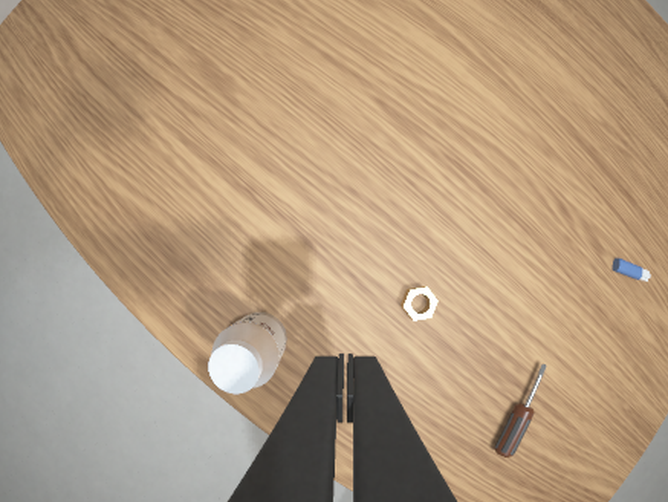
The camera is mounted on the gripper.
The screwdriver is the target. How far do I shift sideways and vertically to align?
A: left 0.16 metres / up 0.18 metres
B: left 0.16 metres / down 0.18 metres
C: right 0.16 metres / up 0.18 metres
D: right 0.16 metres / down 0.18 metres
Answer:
D
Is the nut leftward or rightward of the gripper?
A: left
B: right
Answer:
B
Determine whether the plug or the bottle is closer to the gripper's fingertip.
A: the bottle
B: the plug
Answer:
A
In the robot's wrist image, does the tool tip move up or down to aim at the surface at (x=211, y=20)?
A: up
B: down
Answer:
A
